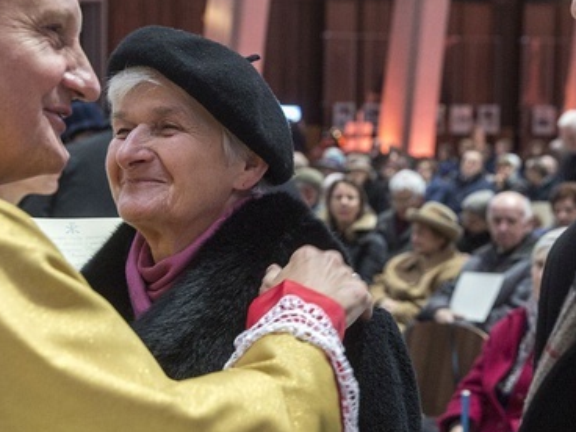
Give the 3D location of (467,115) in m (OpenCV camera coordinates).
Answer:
(3.19, -1.80, 22.24)

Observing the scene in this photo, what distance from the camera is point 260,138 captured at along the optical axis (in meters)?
2.08

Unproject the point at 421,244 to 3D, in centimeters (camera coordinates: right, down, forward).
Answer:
(76, 16, 708)

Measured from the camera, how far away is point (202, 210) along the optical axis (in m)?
2.13

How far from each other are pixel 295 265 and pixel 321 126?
20.0 meters

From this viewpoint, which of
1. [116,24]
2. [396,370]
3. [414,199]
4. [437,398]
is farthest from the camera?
[116,24]

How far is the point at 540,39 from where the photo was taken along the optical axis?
879 inches

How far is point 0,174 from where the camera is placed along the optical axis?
158 cm

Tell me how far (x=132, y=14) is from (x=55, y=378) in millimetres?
19066

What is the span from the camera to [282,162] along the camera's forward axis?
2.15 meters

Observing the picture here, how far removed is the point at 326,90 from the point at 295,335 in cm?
2013

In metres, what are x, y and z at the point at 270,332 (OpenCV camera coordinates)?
(-0.02, 0.15, 1.59)

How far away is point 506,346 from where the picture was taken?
174 inches

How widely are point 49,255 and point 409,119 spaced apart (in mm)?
16968

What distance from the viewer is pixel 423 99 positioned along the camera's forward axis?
1806 centimetres

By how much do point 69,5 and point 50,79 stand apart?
0.36 ft

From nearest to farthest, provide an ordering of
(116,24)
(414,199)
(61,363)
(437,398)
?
(61,363), (437,398), (414,199), (116,24)

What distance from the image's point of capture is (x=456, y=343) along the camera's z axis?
512 cm

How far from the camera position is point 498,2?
73.5 ft

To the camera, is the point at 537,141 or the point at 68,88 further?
the point at 537,141

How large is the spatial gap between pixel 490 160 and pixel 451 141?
2451mm

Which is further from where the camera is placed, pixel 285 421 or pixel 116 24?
pixel 116 24

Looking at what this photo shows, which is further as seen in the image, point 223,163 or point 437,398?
point 437,398
